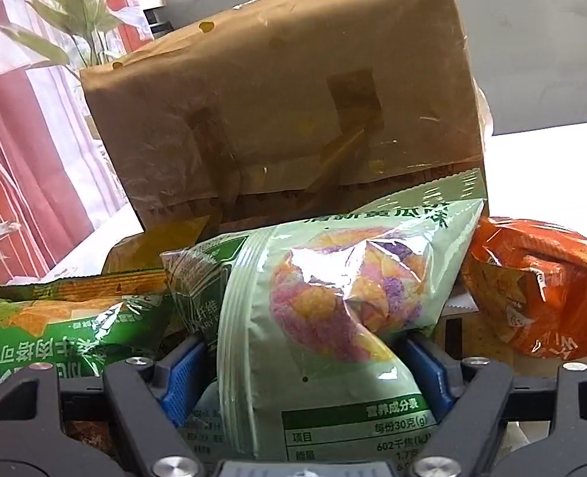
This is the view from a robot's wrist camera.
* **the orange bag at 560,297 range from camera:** 17.6 cm.
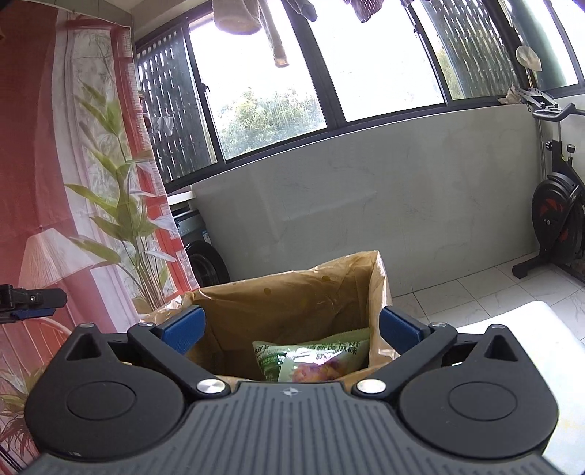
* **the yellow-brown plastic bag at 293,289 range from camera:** 34.8 cm.
